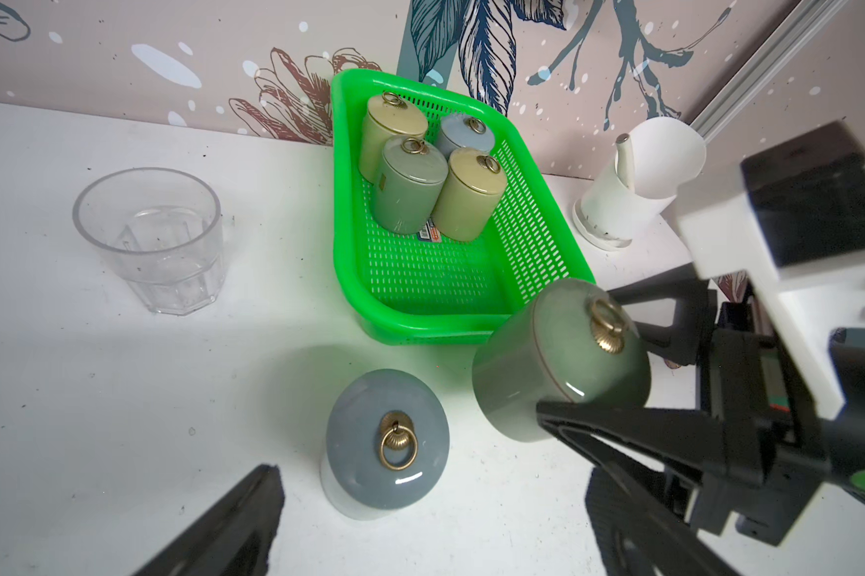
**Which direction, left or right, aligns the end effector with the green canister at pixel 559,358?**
right

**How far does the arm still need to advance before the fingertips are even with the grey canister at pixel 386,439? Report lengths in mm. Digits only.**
75

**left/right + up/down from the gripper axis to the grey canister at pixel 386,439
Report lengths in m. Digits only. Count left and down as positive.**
(0.030, 0.075)

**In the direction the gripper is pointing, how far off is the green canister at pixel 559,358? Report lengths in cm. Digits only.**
7.6

